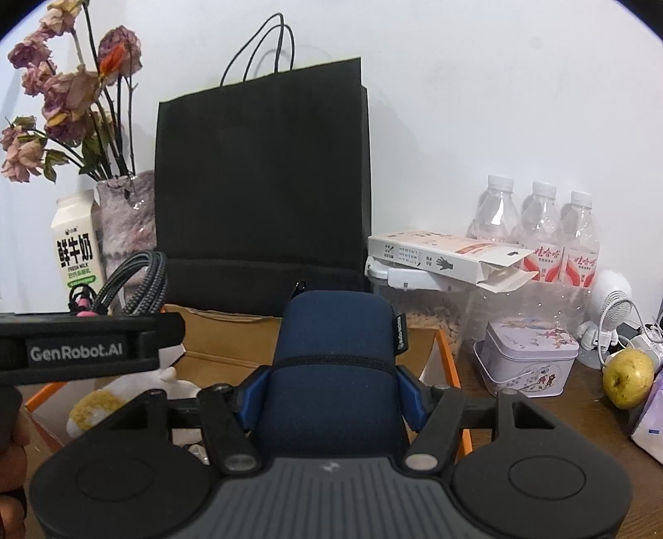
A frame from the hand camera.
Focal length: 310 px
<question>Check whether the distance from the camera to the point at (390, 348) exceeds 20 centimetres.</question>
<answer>No</answer>
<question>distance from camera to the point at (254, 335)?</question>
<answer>33.3 centimetres</answer>
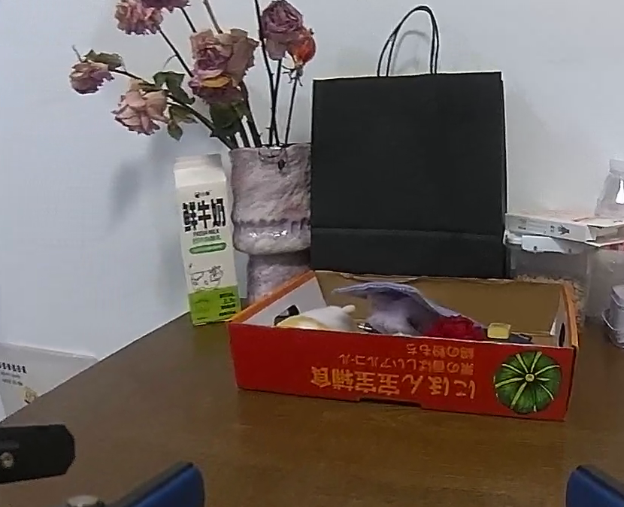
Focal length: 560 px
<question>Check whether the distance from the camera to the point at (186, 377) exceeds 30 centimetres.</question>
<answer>Yes</answer>
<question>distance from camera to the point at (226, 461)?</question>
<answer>42.2 centimetres</answer>
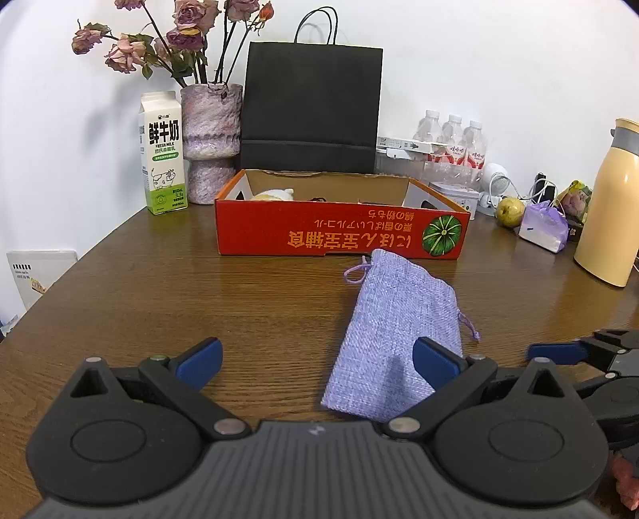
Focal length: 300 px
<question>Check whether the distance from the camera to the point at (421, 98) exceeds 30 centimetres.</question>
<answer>Yes</answer>
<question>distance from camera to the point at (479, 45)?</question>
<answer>51.8 centimetres</answer>
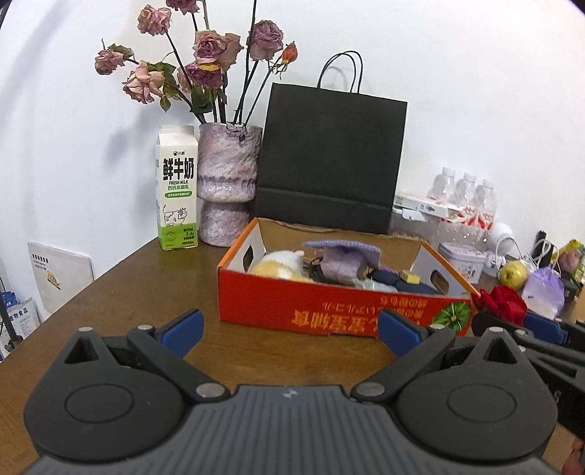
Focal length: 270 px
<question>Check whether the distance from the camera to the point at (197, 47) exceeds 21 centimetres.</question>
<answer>Yes</answer>
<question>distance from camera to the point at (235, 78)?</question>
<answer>52.7 centimetres</answer>
